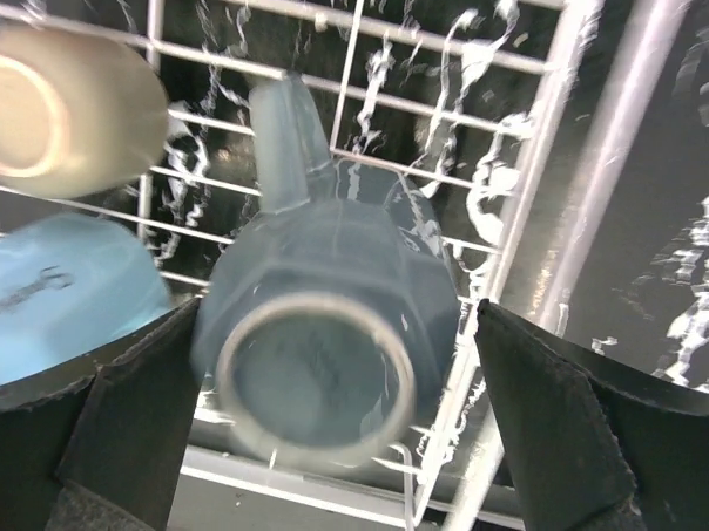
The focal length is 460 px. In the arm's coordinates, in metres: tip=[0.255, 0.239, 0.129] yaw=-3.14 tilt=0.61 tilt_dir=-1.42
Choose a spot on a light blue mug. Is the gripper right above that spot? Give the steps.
Light blue mug: at (45, 294)
Going straight down, the gripper lands at: (341, 314)
Gap right in the image: about -0.100 m
Gap up in the image: about 0.005 m
Image right, in the arm's axes = (cos(yaw), sin(yaw)) = (cos(-3.14), sin(-3.14)) = (-1.000, -0.002)
Image up, in the arm's axes = (-sin(yaw), cos(yaw)) = (0.002, -1.000)
Move = gap right * image right + gap up * image up = -0.100 * (-1.000, -0.002) + 0.005 * (0.002, -1.000) = (0.100, -0.005) m
New position = tip + move = (0.255, 0.239) + (0.100, -0.005) = (0.355, 0.234) m
Length of the move = sqrt(0.100^2 + (-0.005)^2) = 0.100 m
Lined up (within 0.02 m)? 0.100 >= 0.02, so no
